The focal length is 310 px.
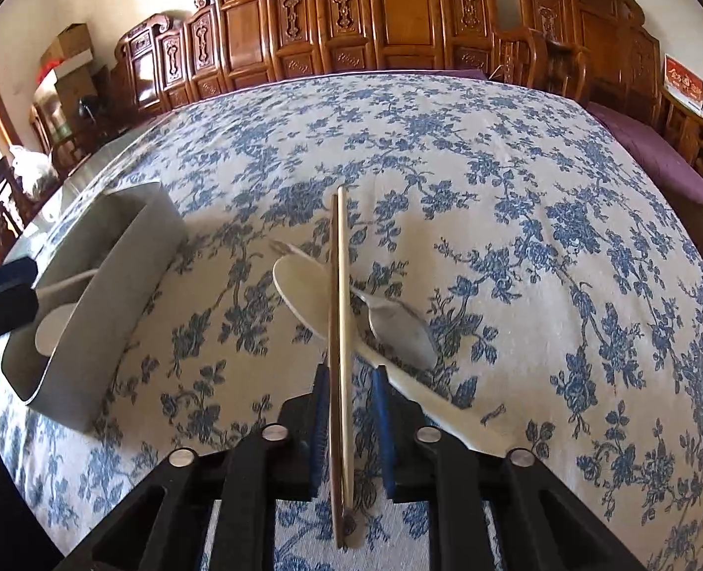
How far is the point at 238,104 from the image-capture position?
0.51 metres

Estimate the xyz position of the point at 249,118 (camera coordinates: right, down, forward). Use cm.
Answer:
(-16.6, -27.7, 42.9)

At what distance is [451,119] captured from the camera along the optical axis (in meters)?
0.33

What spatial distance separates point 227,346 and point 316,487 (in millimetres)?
123

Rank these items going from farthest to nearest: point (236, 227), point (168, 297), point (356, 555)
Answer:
point (236, 227)
point (168, 297)
point (356, 555)

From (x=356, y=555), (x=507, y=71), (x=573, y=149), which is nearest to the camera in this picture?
(x=356, y=555)

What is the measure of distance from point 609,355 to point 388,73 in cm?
114.0

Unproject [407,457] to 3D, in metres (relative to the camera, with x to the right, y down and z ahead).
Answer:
(0.015, 0.045, 0.070)

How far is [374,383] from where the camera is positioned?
0.11m

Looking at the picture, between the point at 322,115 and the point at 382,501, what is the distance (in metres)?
0.43

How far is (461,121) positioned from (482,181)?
14.7 centimetres

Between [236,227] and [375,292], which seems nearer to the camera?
[375,292]

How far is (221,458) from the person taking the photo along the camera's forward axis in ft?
0.23

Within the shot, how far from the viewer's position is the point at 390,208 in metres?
0.23

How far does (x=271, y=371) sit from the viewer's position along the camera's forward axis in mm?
155

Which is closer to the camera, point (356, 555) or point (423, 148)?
point (356, 555)

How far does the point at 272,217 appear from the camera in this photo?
0.778 feet

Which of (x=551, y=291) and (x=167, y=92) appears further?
(x=167, y=92)

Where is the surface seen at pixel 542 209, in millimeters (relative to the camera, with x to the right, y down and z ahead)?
(156, -64, 210)

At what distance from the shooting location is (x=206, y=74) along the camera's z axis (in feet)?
3.63

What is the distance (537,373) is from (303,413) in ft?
0.40

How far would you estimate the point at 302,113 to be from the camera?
1.306ft

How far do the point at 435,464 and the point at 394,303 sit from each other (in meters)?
0.11
